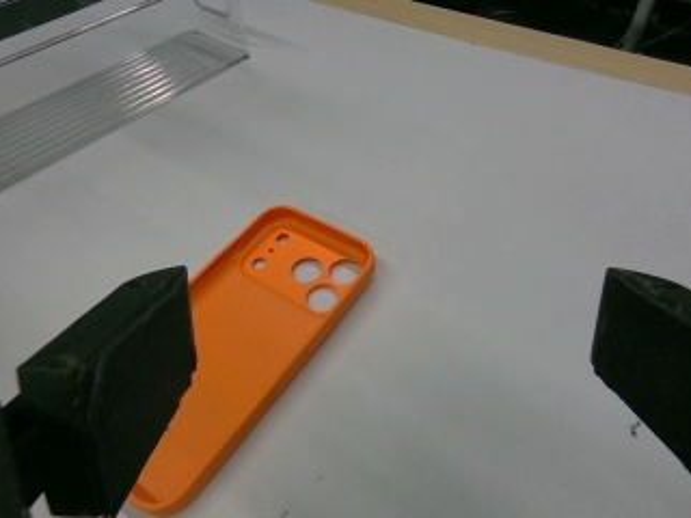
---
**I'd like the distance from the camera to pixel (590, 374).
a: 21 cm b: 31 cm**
a

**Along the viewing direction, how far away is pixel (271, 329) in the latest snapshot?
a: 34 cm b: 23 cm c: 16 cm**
b

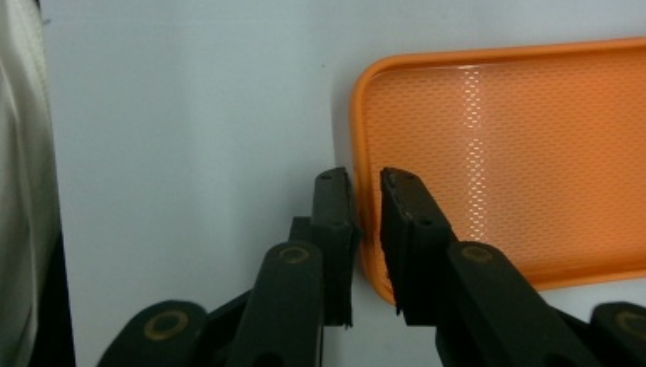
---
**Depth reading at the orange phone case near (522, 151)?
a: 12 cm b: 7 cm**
a

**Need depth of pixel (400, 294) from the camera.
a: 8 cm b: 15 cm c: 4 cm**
a

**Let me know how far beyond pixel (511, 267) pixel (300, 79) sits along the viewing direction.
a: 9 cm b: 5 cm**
b

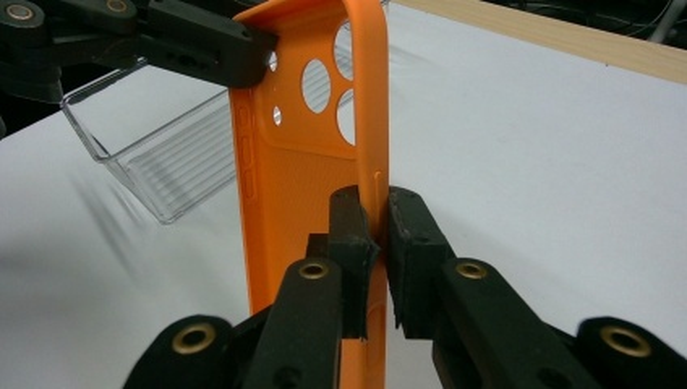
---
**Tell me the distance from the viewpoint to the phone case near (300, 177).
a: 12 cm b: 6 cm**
a

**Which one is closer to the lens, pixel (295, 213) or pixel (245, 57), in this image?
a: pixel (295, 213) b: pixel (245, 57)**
b

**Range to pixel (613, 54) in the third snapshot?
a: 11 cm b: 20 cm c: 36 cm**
c

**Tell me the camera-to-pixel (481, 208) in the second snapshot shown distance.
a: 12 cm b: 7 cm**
a

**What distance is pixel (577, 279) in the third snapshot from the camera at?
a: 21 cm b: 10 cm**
a

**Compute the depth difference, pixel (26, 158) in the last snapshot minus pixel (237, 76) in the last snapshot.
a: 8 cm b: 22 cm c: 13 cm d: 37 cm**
b

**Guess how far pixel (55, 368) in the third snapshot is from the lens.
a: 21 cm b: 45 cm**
a

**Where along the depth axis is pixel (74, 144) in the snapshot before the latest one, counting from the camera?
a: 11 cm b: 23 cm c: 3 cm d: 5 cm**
a

